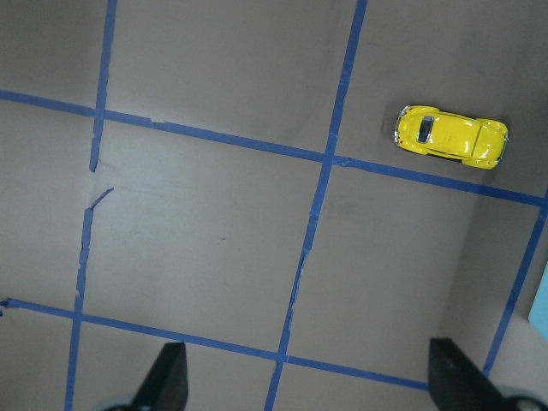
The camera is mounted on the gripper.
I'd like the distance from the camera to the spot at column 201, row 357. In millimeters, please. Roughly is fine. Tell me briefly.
478 mm, roughly.

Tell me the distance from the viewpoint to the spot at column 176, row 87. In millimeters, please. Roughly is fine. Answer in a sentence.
The depth is 411 mm.

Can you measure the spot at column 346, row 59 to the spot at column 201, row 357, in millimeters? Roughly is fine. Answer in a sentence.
It comes to 377 mm.

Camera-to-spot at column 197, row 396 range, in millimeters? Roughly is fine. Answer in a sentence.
The depth is 489 mm.

